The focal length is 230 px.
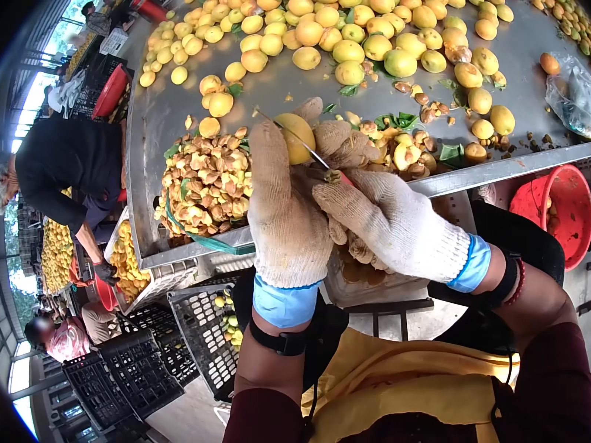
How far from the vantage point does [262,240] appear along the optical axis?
177 mm

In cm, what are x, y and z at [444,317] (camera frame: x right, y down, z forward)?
(53.2, 34.9, 63.6)

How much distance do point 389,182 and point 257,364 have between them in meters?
0.241

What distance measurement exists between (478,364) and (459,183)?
28.1 centimetres

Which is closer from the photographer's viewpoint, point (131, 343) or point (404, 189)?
point (404, 189)

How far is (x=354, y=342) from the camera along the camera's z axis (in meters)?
0.355

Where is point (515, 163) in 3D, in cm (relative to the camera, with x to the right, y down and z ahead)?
(30.1, -8.4, 19.5)

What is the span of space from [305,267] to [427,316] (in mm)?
726

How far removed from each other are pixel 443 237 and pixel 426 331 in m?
0.740

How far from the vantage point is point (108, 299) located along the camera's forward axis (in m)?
1.055

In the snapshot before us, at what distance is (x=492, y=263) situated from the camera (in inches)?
5.43

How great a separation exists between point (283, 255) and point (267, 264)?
0.019 meters

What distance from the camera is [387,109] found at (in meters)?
0.311

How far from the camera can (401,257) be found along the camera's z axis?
6.21 inches

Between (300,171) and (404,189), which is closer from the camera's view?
(404,189)

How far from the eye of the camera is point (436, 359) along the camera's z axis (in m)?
0.250

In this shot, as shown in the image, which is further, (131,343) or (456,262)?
(131,343)

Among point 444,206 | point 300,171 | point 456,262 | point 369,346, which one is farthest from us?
point 444,206

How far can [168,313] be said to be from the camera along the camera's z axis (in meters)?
1.124

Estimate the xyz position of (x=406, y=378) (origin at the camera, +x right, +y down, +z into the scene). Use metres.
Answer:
(0.163, 0.240, 0.253)

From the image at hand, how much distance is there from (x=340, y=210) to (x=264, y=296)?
10.8cm

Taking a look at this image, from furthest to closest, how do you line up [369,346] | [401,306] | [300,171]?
[401,306] → [369,346] → [300,171]

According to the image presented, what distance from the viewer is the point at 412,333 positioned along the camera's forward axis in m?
0.680
